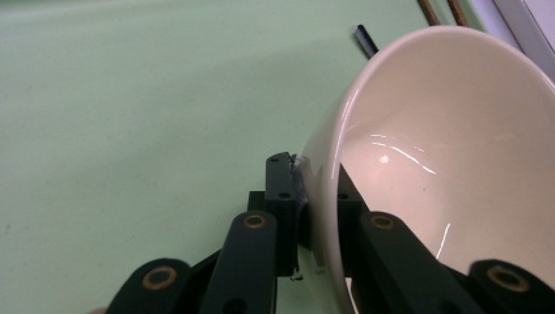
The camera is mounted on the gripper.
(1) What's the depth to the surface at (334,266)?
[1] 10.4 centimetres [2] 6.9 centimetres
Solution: [2] 6.9 centimetres
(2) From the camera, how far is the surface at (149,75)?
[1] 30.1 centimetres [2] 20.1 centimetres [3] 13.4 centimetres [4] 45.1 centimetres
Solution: [3] 13.4 centimetres
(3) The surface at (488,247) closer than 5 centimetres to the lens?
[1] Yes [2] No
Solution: [2] No
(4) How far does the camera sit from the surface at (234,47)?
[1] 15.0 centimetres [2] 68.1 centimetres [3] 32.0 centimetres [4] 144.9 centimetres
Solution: [1] 15.0 centimetres
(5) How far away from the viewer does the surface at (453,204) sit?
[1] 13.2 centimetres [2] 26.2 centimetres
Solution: [1] 13.2 centimetres
